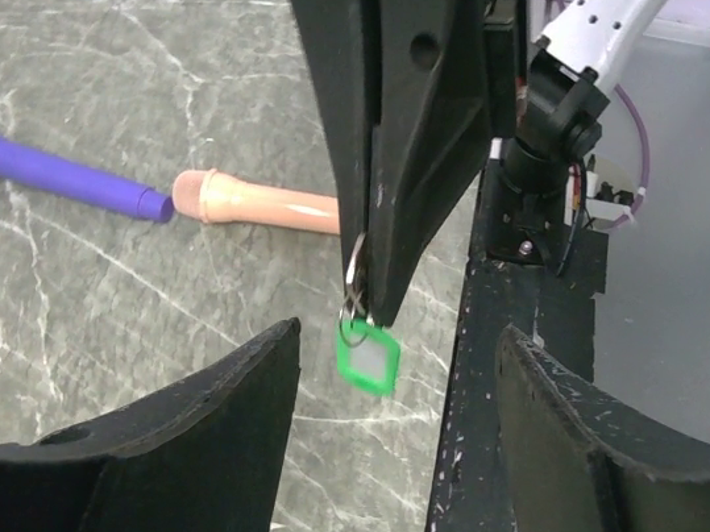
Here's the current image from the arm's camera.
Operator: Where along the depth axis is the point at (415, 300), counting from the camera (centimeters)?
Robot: 50.1
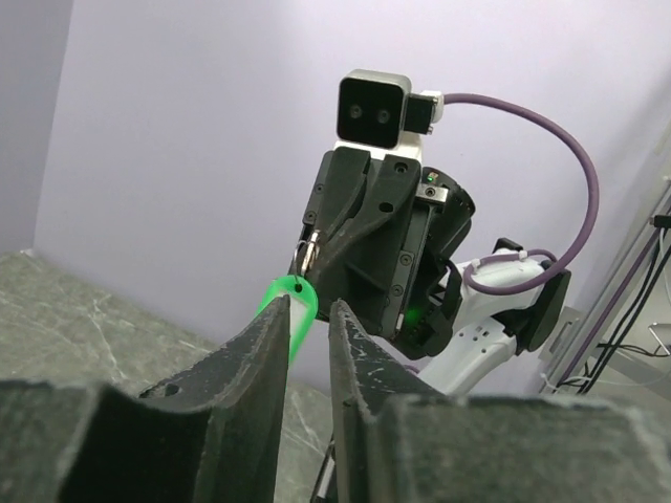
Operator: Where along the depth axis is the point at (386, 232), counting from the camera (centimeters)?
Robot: 24.5
